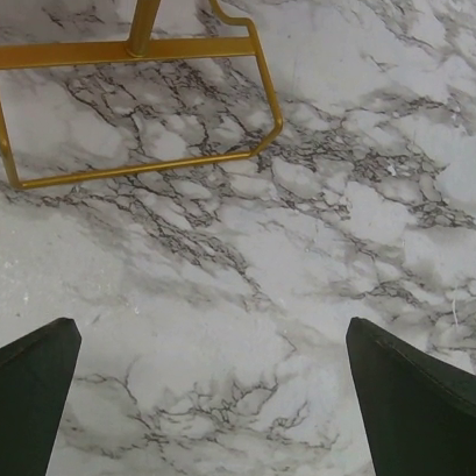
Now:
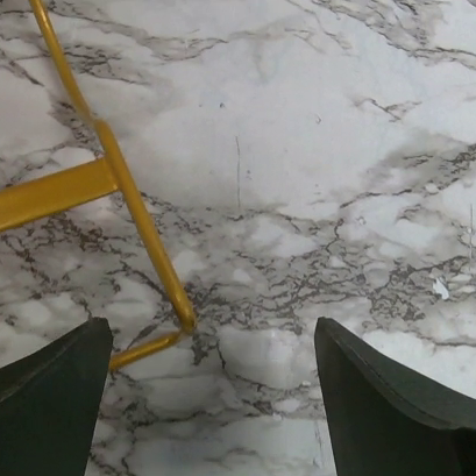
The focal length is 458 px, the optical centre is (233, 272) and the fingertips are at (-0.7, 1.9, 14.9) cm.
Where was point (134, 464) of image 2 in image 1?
[220, 215]
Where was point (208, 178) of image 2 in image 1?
[276, 75]
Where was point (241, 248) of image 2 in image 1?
[290, 118]
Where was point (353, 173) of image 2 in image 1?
[355, 95]
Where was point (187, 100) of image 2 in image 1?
[271, 28]
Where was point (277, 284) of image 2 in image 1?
[306, 142]
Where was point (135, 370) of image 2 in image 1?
[226, 166]
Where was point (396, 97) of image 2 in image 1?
[385, 58]
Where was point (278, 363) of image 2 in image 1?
[301, 184]
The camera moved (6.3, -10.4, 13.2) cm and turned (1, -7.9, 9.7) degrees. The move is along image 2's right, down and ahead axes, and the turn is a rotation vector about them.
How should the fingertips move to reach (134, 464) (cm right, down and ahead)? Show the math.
Same point in image 1: (220, 215)
Lens distortion: small
With the camera's turn undone = (220, 215) rotated by (-1, 7.9, -9.7) degrees = (274, 221)
Parallax in y = 221 - 464 = -243 px
Pixels from centre = 221 - 272 = -51 px
Depth = (focal length * move down - pixels from centre * move ahead) / parallax = (458 * (-10.4) - (-51) * 13.2) / (-243) = (-4763.2 - (-673.2)) / (-243) = -4090 / (-243) = 16.8 cm
Right of the camera = (x - centre x) * depth / focal length = (134 - 233) * 16.8 / 458 = -3.6 cm
Down from the camera = (y - centre y) * depth / focal length = (464 - 272) * 16.8 / 458 = 7.0 cm
Offset = (right, down, depth) - fingertips = (-3.6, 7.0, 16.8) - (-0.7, 1.9, 14.9) = (-2.9, 5.1, 1.9) cm
Would closing now pinch that exact spot? no
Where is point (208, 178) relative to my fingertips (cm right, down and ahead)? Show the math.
Same point in image 1: (276, 75)
Lens distortion: small
With the camera's turn undone = (276, 75) rotated by (-1, 7.9, -9.7) degrees = (306, 71)
Parallax in y = 71 - 178 = -107 px
Pixels from centre = 71 - 272 = -201 px
Depth = (focal length * move down - pixels from centre * move ahead) / parallax = (458 * (-10.4) - (-201) * 13.2) / (-107) = (-4763.2 - (-2653.2)) / (-107) = -2110 / (-107) = 19.7 cm
Right of the camera = (x - centre x) * depth / focal length = (208 - 233) * 19.7 / 458 = -1.1 cm
Down from the camera = (y - centre y) * depth / focal length = (178 - 272) * 19.7 / 458 = -4.0 cm
Offset = (right, down, depth) - fingertips = (-1.1, -4.0, 19.7) - (-0.7, 1.9, 14.9) = (-0.4, -5.9, 4.8) cm
Would closing now pinch that exact spot? no
